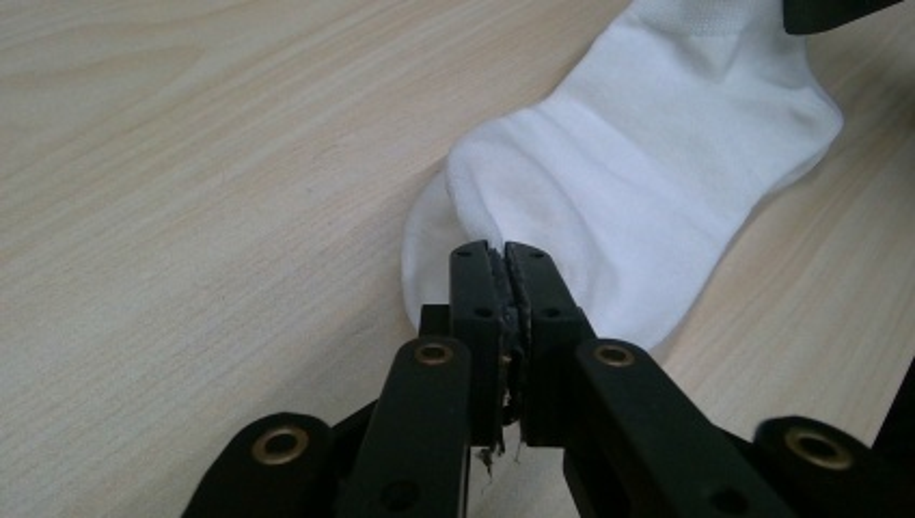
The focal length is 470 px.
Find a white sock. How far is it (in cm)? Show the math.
Position in the image: (618, 178)
Edge pixels: (532, 106), (716, 263)
Apparent size = sqrt((716 - 532)^2 + (263 - 106)^2) = 242 px
Actual size: about 8.1 cm
Distance = focal length * actual size / apparent size = 470 * 8.1 / 242 = 15.7 cm
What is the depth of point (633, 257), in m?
0.138
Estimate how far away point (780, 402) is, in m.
0.139
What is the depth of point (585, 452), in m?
0.068
